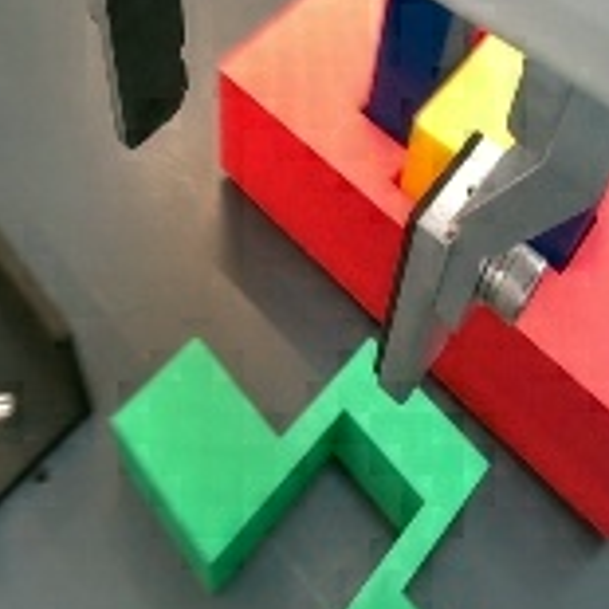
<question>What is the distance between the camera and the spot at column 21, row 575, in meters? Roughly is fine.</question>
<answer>I'd estimate 0.23 m.</answer>
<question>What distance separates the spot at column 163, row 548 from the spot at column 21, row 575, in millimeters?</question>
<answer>Best guess: 58 mm.</answer>
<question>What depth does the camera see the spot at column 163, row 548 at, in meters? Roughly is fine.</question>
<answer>It's 0.24 m away.</answer>
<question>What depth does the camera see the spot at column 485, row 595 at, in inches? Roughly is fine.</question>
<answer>10 in from the camera.</answer>
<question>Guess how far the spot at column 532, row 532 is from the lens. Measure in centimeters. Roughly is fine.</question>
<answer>27 cm.</answer>
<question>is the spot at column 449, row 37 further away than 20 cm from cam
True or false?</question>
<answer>true</answer>
